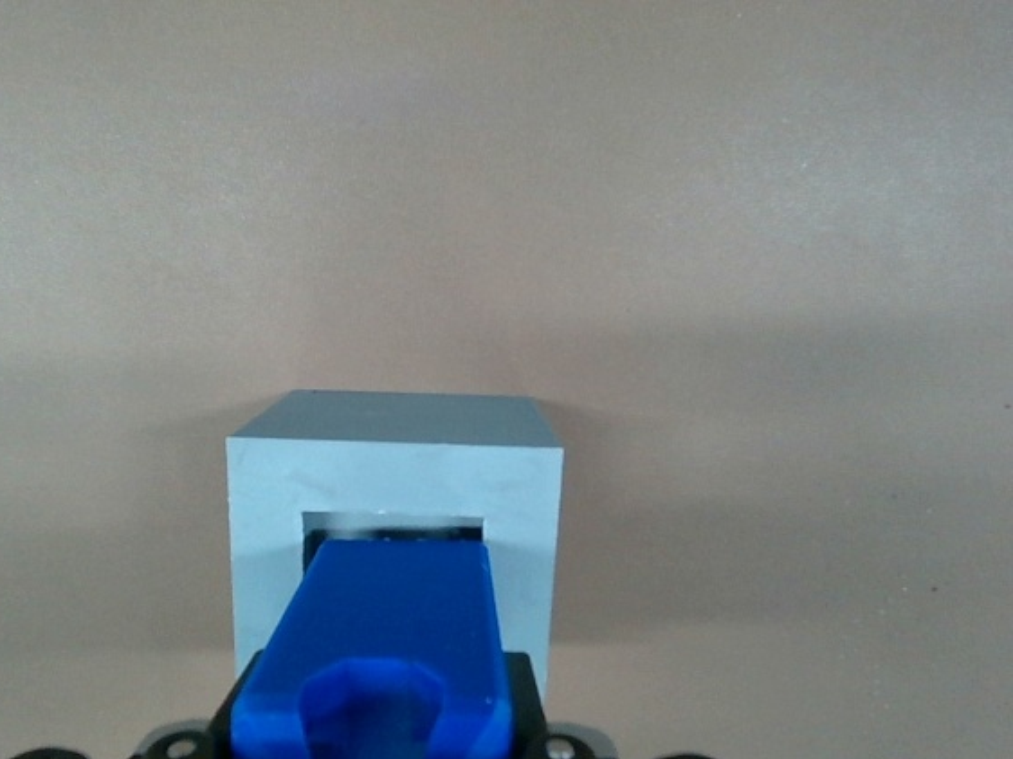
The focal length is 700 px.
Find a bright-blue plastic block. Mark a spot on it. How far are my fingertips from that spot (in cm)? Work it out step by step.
Where the fingertips would meet: at (400, 672), depth ≈ 15.5 cm
Bright-blue plastic block: at (374, 707), depth ≈ 12.6 cm
Forward = object depth − fingertip depth = 12.6 − 15.5 = -2.9 cm
Right of the fingertips ≈ -0.3 cm
Down from the fingertips ≈ -0.4 cm
Total distance = √(forward² + right² + down²) = √((-2.9)² + (-0.3)² + (-0.4)²) = 2.9 cm
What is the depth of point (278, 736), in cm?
10.9
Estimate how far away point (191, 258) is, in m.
0.251
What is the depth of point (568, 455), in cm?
26.9
